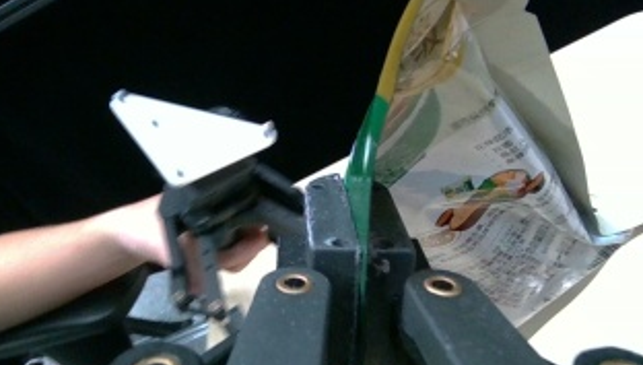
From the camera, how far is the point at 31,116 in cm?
107.9

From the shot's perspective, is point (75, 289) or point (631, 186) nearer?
point (631, 186)

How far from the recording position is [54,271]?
1.302ft

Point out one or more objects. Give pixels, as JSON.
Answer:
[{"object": "green-and-white foil snack bag", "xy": [468, 168]}]

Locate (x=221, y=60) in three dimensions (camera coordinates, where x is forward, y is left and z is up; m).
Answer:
(1.011, 0.229, 0.278)

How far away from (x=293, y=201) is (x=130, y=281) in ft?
0.77

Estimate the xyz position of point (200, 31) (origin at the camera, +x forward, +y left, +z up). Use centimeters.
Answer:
(97.7, 26.8, 33.4)

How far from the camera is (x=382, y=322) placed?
3.28 inches

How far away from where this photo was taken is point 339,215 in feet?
0.30

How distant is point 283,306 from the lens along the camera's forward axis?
6.6 centimetres

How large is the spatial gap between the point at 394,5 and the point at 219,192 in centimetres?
86.2

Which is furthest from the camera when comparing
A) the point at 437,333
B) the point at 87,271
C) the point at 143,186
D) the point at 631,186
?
the point at 143,186

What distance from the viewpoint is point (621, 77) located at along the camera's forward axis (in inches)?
18.44

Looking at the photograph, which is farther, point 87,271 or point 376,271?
point 87,271

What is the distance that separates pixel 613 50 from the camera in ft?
1.67

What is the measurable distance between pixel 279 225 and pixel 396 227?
0.20 meters

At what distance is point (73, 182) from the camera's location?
47.30 inches

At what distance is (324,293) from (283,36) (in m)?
1.00
